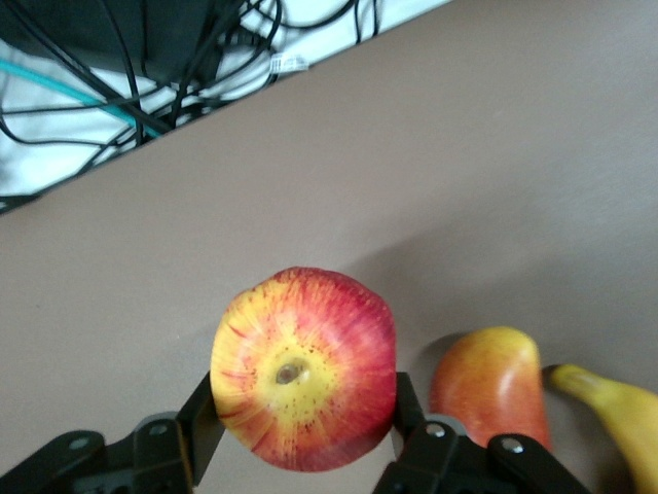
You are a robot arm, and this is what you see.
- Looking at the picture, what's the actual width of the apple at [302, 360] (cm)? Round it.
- Close to 6cm.
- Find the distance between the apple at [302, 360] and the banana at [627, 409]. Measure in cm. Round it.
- Just about 21cm.
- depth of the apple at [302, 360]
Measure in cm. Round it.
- Close to 13cm.
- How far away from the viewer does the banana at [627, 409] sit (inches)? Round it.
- The depth is 9in.
